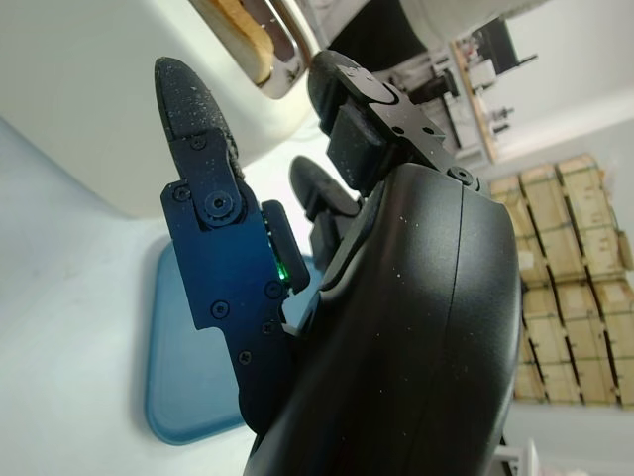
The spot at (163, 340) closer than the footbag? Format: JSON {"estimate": null}
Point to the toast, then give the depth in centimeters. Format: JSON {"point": [244, 36], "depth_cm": 15.0}
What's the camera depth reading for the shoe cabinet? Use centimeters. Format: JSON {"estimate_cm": null}
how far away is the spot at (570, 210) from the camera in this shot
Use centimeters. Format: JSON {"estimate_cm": 261.0}
